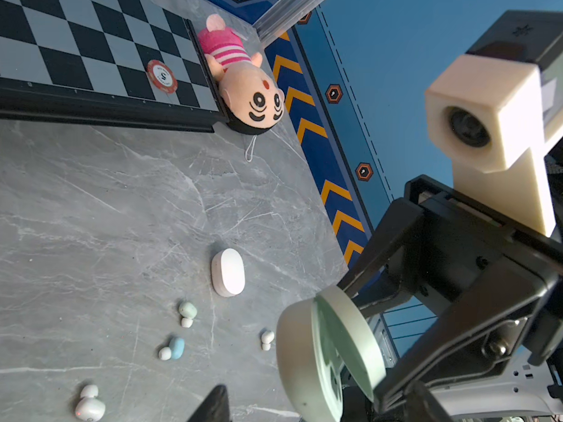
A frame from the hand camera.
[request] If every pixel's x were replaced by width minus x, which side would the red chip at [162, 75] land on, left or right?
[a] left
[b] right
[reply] b
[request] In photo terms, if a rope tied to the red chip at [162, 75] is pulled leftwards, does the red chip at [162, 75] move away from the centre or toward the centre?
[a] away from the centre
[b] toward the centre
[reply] a
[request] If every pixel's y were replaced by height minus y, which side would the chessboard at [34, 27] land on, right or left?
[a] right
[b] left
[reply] b
